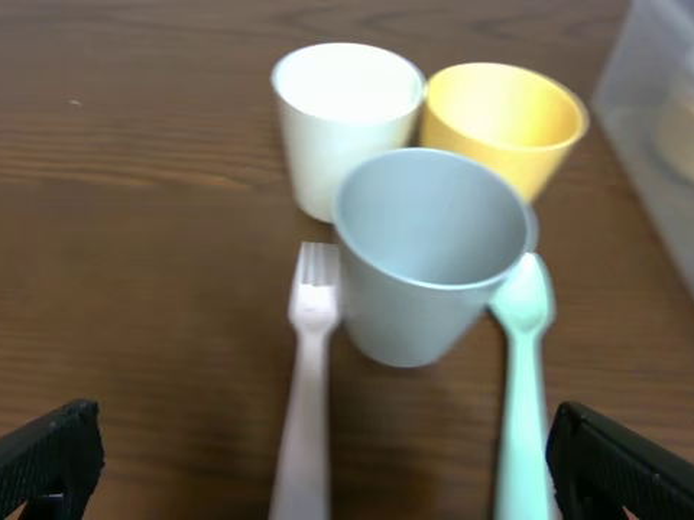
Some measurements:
> Is the point at column 110, row 292 nearer than 40 cm to the camera or not?
yes
> What's the camera depth reading for the point at column 284, row 373? [cm] Number only.
22.6
> Find the depth of the point at column 649, row 374. [cm] Number only.
24.3
> The point at column 262, row 174 is how far from the camera? [cm] Number only.
31.5
> Out of the point at column 498, row 91 and the point at column 125, row 457, which one is the farther away?
point at column 498, row 91
> Find the depth of the point at column 122, row 109. [cm] Number only.
35.2
> Please compute the straight-line distance between the point at column 125, row 457 and the point at column 649, row 374. [cm] Number only.
25.3
